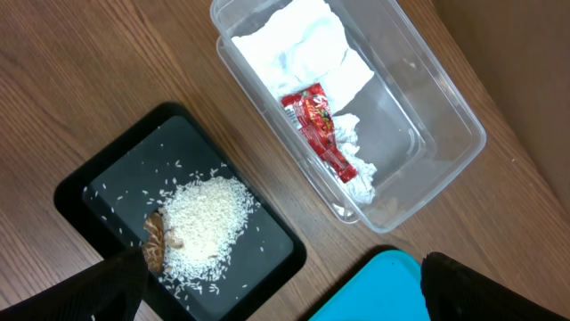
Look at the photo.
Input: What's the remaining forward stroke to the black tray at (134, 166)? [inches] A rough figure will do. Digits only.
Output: 10
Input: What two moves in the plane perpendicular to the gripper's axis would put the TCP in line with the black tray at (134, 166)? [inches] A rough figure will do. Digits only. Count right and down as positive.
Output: -8, 4
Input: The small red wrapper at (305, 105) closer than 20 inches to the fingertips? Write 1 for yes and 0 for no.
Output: 1
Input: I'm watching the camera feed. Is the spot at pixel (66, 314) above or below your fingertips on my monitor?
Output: below
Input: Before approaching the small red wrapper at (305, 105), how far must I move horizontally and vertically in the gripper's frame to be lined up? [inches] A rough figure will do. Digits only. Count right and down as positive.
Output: 1, 1
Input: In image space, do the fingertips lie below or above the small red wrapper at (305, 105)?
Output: below
